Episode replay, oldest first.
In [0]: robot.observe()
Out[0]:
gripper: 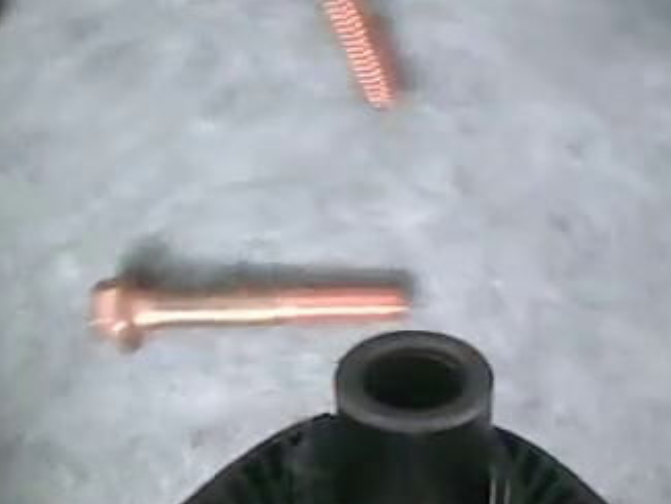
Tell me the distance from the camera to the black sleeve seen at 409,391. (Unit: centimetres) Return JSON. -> {"value_cm": 11.0}
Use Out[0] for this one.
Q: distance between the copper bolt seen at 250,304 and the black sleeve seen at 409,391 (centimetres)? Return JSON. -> {"value_cm": 12.5}
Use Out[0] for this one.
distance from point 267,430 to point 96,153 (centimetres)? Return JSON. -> {"value_cm": 8.2}
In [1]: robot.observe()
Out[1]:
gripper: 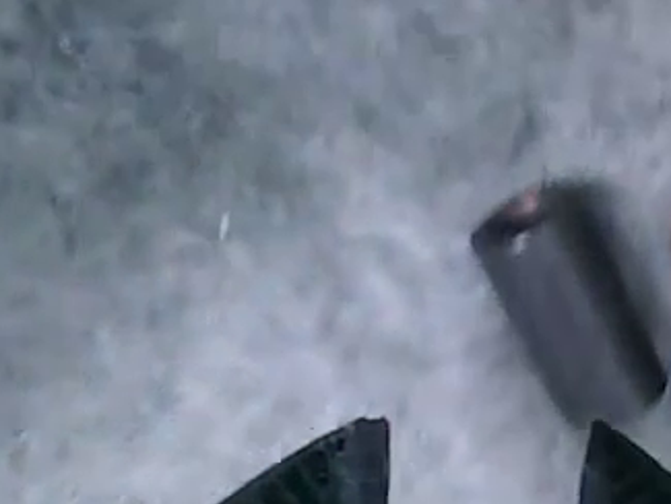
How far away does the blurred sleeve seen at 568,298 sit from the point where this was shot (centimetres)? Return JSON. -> {"value_cm": 12.8}
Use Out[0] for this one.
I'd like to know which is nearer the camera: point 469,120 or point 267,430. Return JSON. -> {"value": "point 469,120"}
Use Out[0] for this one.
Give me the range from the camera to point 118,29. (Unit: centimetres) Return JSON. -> {"value_cm": 22.6}
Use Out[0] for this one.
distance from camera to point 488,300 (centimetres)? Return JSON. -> {"value_cm": 23.0}
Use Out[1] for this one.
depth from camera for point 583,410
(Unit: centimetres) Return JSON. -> {"value_cm": 13.6}
